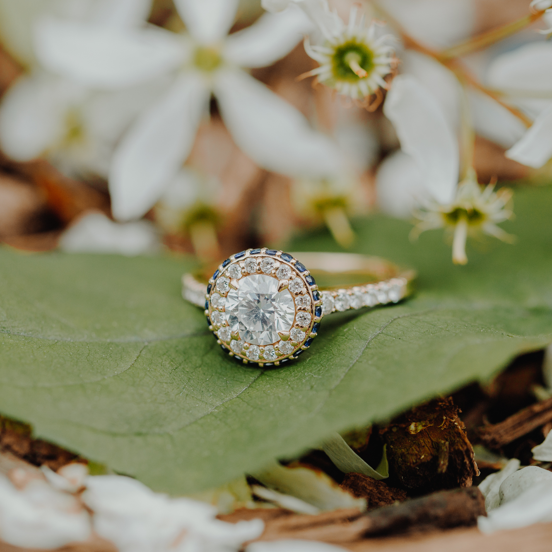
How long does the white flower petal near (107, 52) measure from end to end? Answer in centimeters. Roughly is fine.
About 2 cm

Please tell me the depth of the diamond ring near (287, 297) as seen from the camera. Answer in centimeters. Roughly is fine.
About 6 cm

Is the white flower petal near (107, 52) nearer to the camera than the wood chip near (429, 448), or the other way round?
The wood chip

